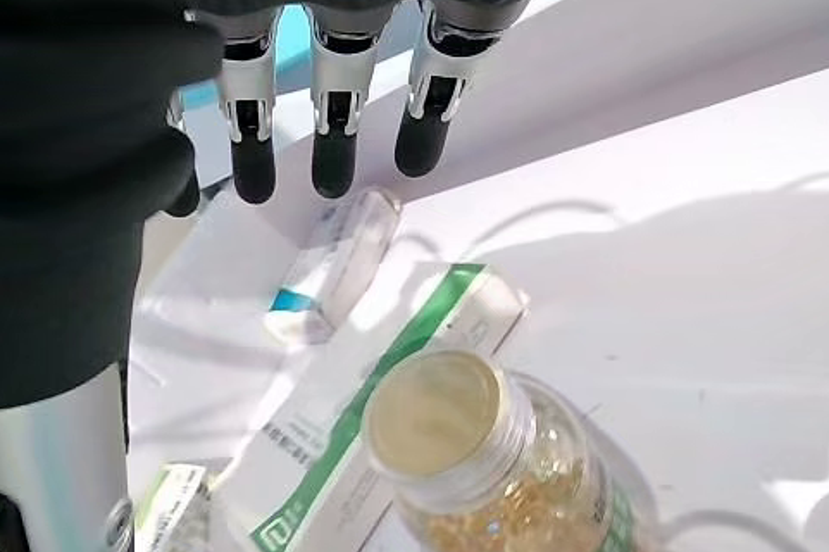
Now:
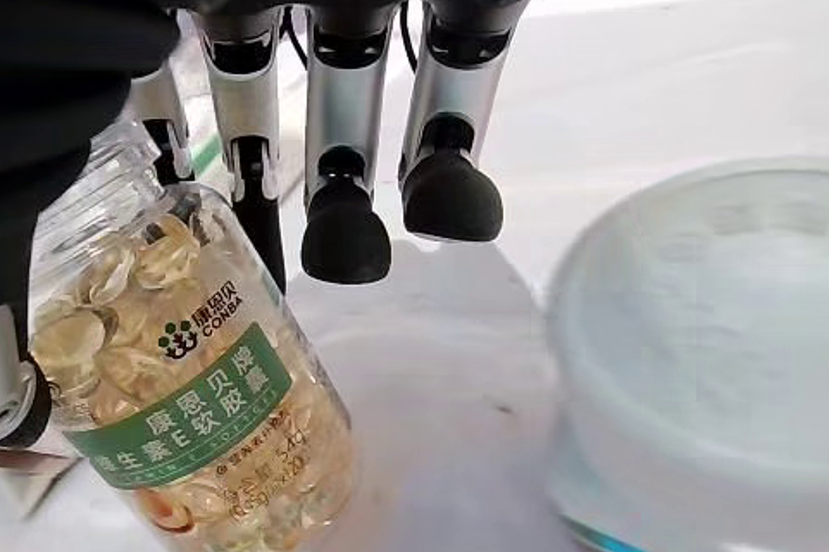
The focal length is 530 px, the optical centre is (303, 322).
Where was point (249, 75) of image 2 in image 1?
moved
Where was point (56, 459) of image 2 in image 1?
out of view
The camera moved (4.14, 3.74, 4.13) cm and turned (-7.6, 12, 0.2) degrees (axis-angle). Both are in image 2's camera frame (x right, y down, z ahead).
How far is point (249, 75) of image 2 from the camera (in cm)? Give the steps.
Same point in image 1: it moved, so can't triangulate
Depth by eye ≈ 10.8 cm
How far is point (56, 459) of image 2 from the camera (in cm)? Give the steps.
Same point in image 1: out of view, so can't triangulate
Depth by eye ≈ 18.9 cm
